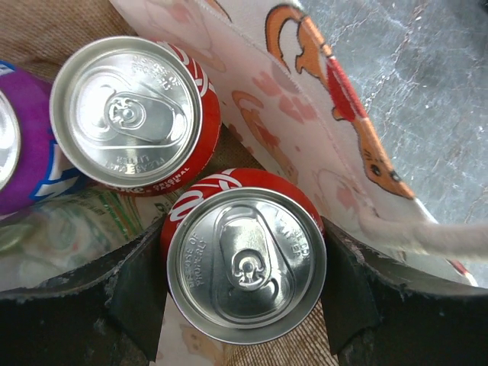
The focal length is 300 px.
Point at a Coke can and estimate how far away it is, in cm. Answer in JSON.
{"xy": [242, 244], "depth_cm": 9.8}
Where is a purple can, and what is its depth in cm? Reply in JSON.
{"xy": [36, 171], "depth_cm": 11.3}
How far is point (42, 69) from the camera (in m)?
0.162
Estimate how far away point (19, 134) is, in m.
0.107
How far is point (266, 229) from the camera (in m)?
0.100
